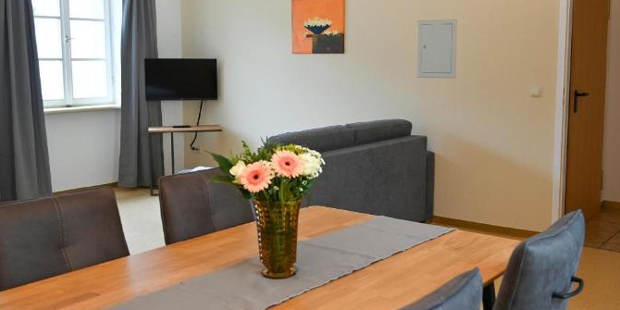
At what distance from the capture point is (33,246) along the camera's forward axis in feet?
7.19

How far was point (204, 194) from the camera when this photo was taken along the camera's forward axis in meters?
2.67

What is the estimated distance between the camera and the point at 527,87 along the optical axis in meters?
5.22

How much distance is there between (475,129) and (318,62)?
1747 mm

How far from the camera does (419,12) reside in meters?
5.75

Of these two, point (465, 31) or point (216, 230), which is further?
point (465, 31)

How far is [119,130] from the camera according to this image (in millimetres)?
7488

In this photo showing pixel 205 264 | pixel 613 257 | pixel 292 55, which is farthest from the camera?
pixel 292 55

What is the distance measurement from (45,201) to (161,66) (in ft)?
16.9

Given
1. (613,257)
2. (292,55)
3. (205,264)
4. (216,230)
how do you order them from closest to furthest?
(205,264) < (216,230) < (613,257) < (292,55)

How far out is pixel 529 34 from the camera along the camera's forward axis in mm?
5163

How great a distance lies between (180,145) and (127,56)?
4.05 feet

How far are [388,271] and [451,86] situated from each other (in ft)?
12.2

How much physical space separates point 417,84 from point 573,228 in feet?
13.7

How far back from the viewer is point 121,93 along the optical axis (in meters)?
7.32

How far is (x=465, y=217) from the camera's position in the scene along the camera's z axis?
5.70 metres

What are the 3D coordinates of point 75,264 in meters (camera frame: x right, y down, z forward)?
(-0.76, 0.35, 2.28)

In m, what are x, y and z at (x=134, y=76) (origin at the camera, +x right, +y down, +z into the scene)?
(-1.82, -0.82, 7.29)

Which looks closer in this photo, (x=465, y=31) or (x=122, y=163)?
(x=465, y=31)

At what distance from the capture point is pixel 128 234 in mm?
5575

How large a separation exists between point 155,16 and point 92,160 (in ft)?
5.51

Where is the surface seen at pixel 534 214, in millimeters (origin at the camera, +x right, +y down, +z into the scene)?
(1737, 458, 5309)

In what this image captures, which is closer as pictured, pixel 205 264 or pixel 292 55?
pixel 205 264
